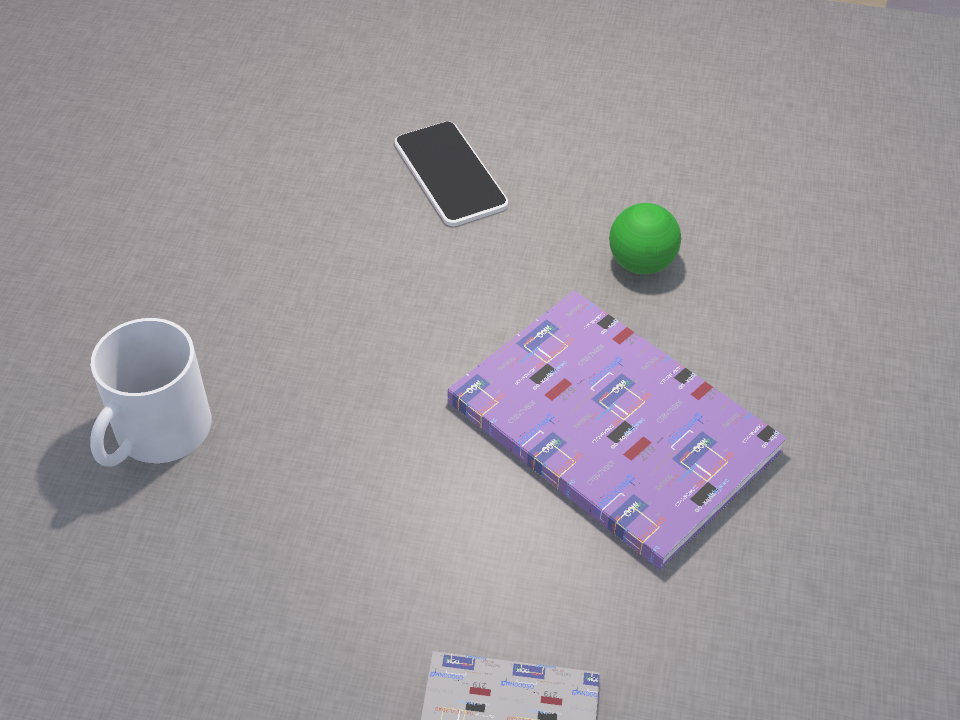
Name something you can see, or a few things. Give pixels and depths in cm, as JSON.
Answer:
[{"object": "ball", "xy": [645, 238], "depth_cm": 116.9}, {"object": "book", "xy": [617, 426], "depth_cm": 108.2}]

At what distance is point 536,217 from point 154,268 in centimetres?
37.1

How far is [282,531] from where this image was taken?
1.036 meters

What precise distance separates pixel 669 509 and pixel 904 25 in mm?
745

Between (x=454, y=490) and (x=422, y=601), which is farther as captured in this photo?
(x=454, y=490)

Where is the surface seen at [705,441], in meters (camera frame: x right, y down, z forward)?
(0.188, 0.068, 1.073)

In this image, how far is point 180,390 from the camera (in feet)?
3.369

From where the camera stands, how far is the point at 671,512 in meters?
1.028

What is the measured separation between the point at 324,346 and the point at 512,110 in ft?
1.223

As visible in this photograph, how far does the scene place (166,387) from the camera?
3.323 feet

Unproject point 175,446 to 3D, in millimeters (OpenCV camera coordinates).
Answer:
(-252, 72, 1067)

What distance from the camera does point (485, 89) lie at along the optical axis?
1393 millimetres

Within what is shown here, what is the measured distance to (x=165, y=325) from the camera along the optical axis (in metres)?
1.059

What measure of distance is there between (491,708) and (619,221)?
47.3 centimetres

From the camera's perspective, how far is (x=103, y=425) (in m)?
1.008

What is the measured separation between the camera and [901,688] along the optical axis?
952 mm

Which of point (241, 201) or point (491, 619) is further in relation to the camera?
point (241, 201)

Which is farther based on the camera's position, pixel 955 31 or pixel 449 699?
pixel 955 31
